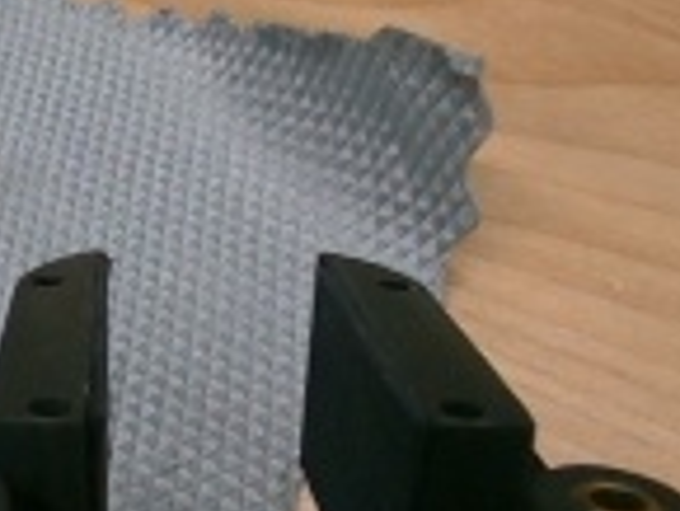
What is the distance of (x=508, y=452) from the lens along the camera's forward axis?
76 millimetres

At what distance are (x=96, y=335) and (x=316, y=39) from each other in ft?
0.326

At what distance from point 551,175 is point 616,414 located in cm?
4.3

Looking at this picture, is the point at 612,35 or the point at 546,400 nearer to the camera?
the point at 546,400

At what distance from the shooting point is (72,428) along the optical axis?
0.233 ft

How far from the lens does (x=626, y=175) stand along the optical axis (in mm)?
173

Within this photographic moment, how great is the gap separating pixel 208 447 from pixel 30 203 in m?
0.055

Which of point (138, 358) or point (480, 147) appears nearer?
point (138, 358)

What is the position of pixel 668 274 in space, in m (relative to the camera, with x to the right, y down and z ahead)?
(0.046, 0.003, 0.162)

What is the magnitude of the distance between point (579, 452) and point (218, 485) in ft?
0.157

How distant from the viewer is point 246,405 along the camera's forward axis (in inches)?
5.70

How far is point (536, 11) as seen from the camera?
19.7 cm

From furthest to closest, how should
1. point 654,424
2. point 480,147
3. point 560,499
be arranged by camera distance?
1. point 480,147
2. point 654,424
3. point 560,499

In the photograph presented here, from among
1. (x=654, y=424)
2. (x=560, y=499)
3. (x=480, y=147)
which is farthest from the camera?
(x=480, y=147)

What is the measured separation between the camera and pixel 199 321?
6.02 inches

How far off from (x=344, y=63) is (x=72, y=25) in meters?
0.058

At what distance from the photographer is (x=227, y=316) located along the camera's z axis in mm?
154

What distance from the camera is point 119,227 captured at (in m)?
0.163

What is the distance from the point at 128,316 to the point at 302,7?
0.076 metres

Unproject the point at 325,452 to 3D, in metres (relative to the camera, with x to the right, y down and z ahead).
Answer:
(-0.002, 0.018, 0.097)

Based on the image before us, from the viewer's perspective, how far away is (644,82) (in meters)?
0.186

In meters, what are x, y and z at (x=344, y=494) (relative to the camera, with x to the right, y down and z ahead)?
(0.000, 0.021, 0.092)
